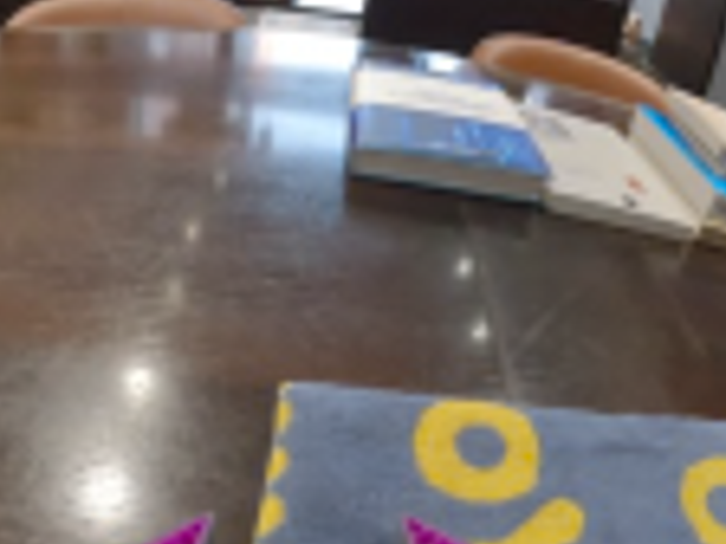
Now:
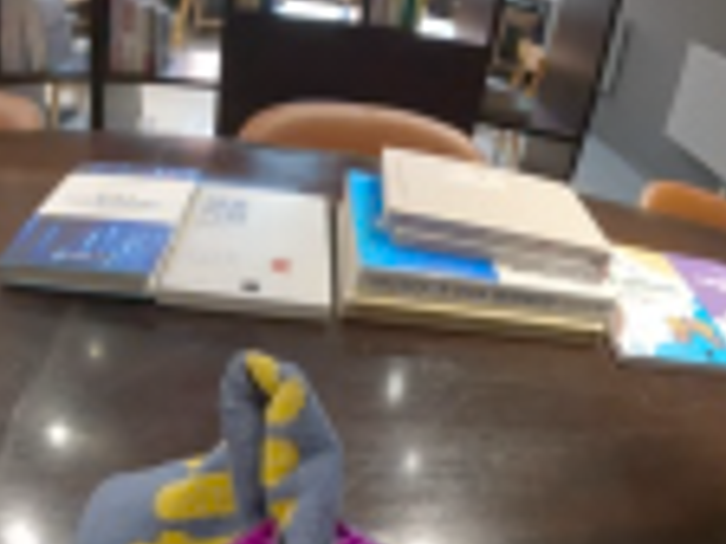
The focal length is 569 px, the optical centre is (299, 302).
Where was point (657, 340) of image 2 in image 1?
out of view
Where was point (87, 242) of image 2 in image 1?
[458, 137]
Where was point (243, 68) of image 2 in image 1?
[386, 1]
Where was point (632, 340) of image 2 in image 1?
out of view
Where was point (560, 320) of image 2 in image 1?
out of view
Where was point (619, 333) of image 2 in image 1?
out of view
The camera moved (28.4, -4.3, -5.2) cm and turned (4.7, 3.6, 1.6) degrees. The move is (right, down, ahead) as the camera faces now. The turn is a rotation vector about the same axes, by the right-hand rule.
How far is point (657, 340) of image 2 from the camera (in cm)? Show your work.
Match in image 1: out of view, so can't triangulate
Depth ≈ 49.6 cm
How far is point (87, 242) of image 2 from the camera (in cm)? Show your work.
Match in image 1: (458, 137)
Lens distortion: too large to triangulate
Depth ≈ 48.8 cm
